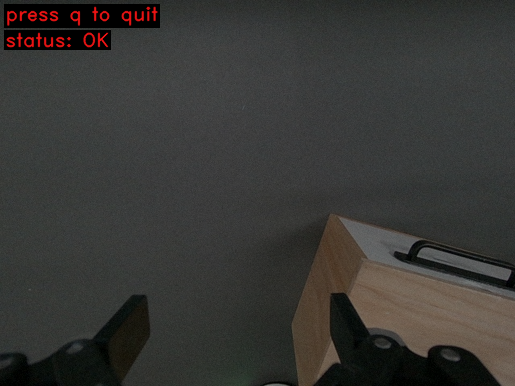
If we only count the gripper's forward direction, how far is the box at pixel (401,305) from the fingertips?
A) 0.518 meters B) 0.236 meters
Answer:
B
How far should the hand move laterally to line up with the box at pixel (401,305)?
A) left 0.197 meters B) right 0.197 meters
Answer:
B
